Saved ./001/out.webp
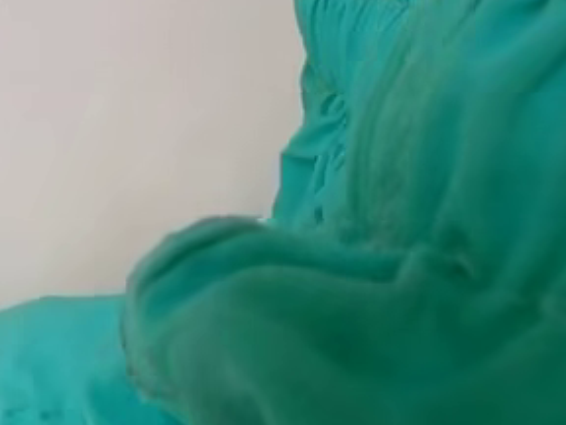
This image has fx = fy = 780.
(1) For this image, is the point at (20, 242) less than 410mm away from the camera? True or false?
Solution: true
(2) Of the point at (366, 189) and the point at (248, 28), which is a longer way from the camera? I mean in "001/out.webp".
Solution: the point at (248, 28)
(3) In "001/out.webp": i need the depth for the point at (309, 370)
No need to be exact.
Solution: 68mm
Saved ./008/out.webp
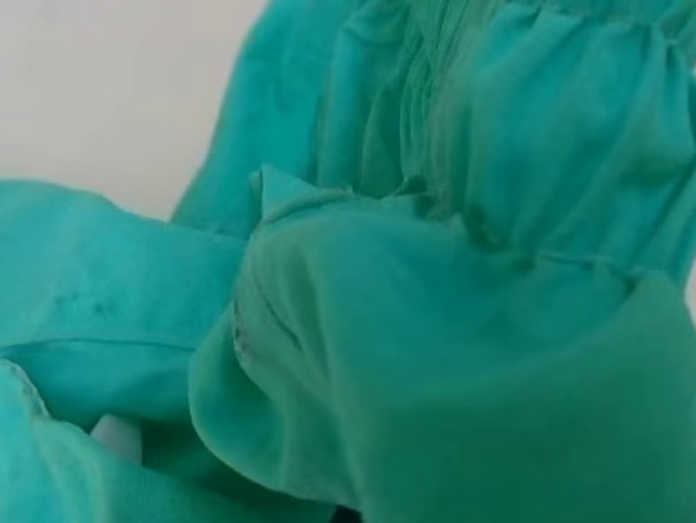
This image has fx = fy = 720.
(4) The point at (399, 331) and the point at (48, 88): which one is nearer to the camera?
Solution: the point at (399, 331)
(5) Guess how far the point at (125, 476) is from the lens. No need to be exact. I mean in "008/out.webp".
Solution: 117mm
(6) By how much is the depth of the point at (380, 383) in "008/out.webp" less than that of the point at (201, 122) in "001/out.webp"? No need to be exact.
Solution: 196mm
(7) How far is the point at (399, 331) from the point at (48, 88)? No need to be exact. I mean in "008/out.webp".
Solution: 268mm
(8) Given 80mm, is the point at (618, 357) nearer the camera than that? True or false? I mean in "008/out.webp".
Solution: true
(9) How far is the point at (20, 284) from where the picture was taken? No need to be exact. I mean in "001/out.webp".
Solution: 263mm
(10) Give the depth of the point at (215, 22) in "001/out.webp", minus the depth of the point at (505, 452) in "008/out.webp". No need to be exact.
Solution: 218mm
